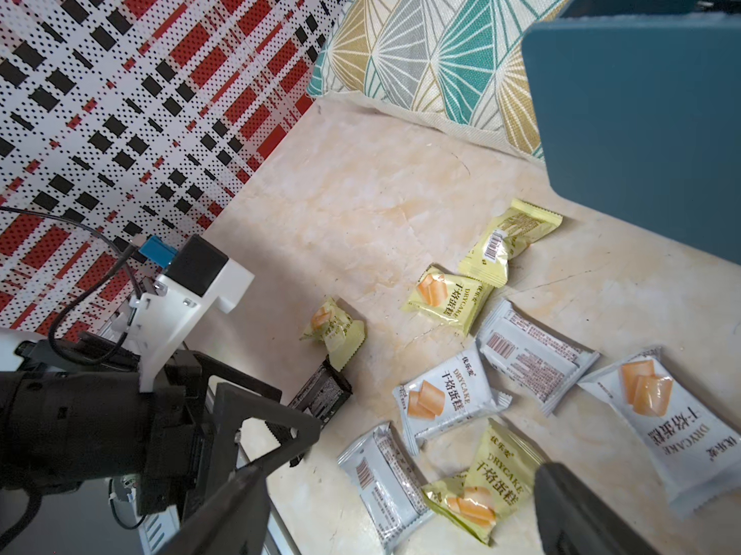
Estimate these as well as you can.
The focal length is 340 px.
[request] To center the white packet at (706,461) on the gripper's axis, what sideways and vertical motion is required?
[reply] right: 16.9 cm, down: 7.0 cm
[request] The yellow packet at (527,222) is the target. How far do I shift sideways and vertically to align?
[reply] right: 10.9 cm, up: 1.3 cm
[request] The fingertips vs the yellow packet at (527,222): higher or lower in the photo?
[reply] lower
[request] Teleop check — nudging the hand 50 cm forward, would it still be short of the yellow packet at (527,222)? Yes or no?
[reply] no
